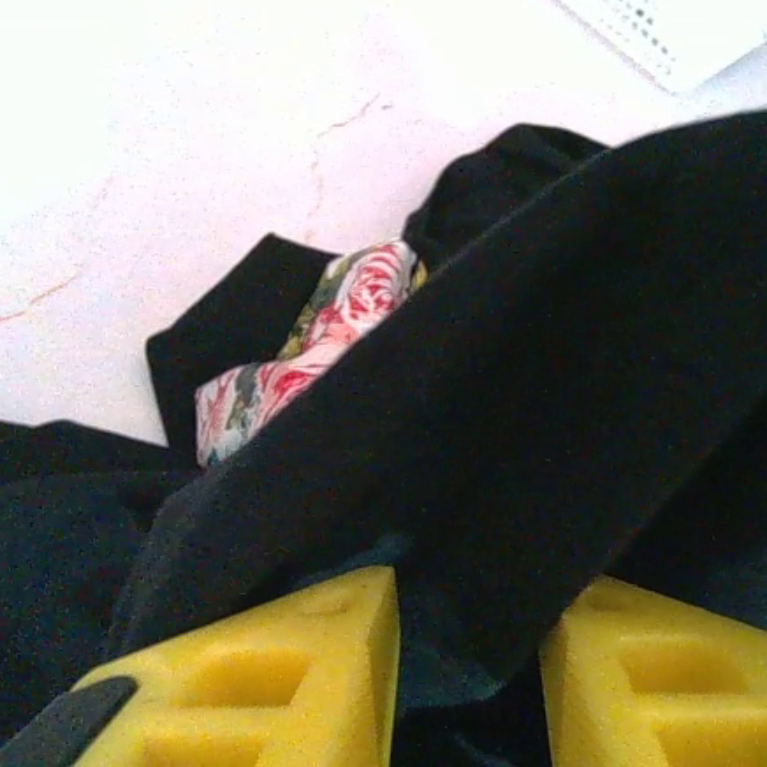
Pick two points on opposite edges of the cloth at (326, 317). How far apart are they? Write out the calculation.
True span ≈ 12.0 cm
Edges: (198, 432), (407, 246)
Span in pixels = sqrt((407 - 198)^2 + (432 - 246)^2) = 280 px
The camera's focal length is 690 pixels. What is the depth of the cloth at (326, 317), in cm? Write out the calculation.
Distance = focal length * true span / span in pixels = 690 * 12.0 / 280 = 29.6 cm
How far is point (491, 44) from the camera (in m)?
0.545
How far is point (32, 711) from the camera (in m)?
0.243
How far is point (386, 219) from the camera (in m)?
0.427
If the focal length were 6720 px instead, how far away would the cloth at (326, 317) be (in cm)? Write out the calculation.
Distance = focal length * true span / span in pixels = 6720 * 12.0 / 280 = 288.0 cm
